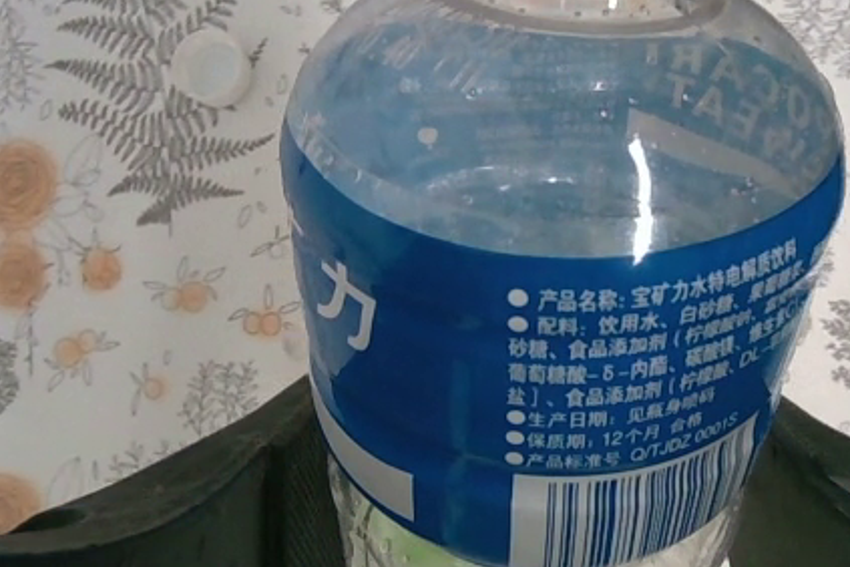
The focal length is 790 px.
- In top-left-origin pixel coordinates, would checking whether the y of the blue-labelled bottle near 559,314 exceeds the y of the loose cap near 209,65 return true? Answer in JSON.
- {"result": "yes"}
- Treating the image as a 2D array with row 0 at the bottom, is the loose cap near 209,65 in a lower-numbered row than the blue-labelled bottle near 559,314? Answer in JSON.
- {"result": "no"}
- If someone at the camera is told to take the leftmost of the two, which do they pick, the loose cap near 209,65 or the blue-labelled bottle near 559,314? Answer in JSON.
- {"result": "the loose cap"}
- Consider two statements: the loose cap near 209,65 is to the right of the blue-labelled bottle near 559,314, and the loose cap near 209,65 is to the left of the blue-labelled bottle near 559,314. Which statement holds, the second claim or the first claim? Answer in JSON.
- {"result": "the second claim"}
